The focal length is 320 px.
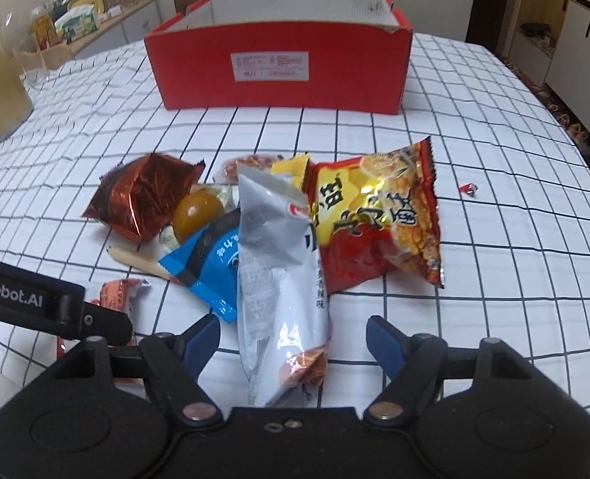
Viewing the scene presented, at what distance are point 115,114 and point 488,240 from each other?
46.5cm

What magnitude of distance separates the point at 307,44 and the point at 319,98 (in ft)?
0.217

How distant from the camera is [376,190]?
0.174 metres

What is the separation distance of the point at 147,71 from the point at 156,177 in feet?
1.175

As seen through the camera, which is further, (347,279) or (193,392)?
(347,279)

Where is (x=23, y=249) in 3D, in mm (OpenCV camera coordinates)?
(-284, 9, 240)

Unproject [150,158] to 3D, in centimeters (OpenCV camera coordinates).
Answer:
(-11.2, -6.4, 22.2)

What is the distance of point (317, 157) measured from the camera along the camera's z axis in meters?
0.282

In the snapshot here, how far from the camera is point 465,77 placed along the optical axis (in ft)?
1.284

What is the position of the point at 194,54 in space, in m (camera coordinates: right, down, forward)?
(-0.104, -0.194, 0.277)

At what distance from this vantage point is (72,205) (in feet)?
0.882

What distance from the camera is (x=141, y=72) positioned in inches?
17.33

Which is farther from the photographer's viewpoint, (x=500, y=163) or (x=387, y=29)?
(x=500, y=163)

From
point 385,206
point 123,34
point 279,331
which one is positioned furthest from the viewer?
point 123,34

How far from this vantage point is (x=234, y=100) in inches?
12.96

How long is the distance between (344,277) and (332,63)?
21.2cm

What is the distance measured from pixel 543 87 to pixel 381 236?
2723 millimetres

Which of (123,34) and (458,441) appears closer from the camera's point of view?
(458,441)

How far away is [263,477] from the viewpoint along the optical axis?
0.040 m

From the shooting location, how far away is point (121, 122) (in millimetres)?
348

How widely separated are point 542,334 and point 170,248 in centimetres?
28.6

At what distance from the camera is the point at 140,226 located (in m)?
0.200

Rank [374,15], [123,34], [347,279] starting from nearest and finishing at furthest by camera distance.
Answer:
[347,279], [374,15], [123,34]
